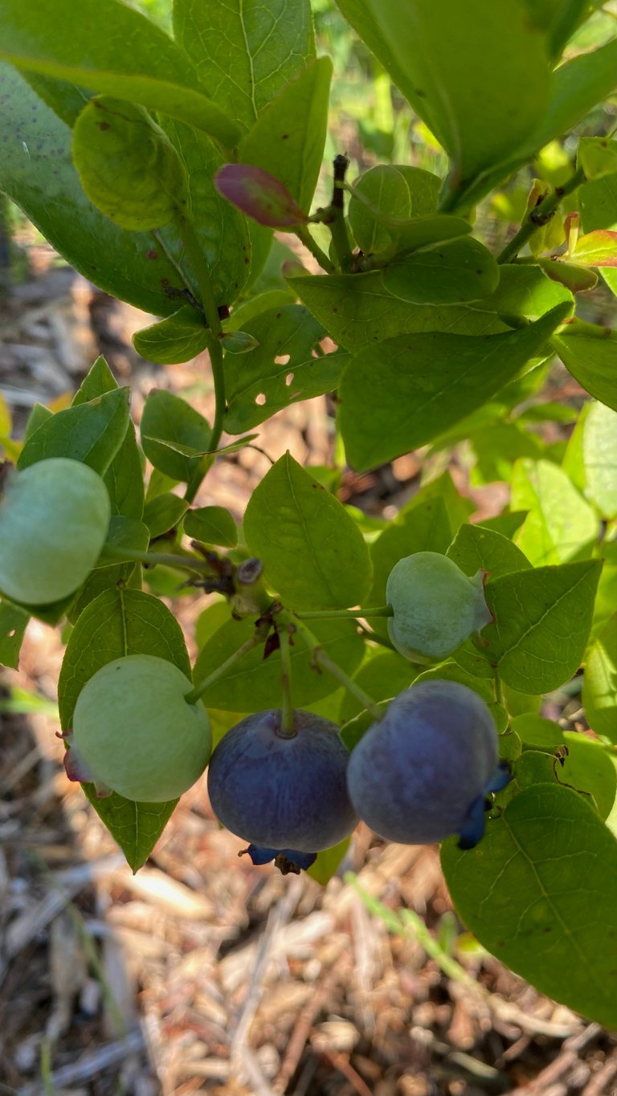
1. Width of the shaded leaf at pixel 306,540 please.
1 cm.
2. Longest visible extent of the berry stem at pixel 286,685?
1 cm.
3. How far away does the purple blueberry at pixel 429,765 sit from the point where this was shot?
10 cm.
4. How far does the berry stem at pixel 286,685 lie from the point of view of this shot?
11 cm.
